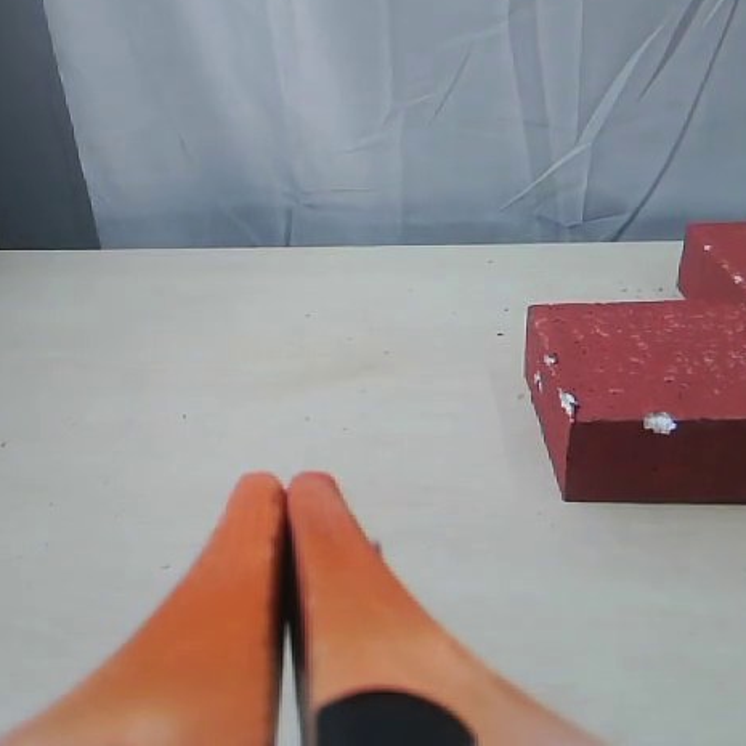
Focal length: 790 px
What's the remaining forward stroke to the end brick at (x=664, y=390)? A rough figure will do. ~26 centimeters.
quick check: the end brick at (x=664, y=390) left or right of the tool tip Right.
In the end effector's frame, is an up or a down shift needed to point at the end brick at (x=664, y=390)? Down.
